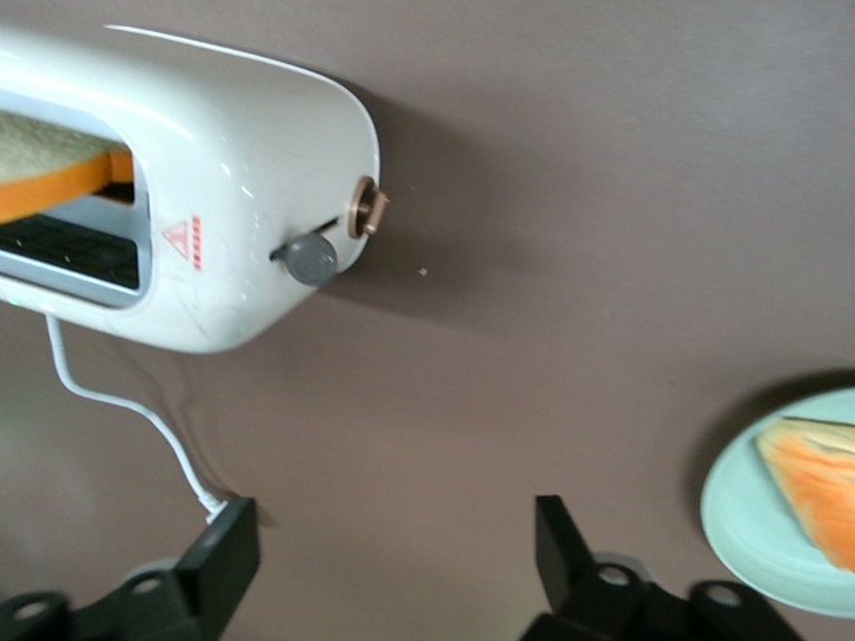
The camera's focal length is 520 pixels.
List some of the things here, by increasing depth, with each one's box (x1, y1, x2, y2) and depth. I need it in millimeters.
1. toy bread slice: [0, 111, 134, 224]; 210 mm
2. white toaster: [0, 25, 387, 353]; 213 mm
3. toy bread slice: [757, 418, 855, 572]; 333 mm
4. light green plate: [701, 389, 855, 618]; 385 mm

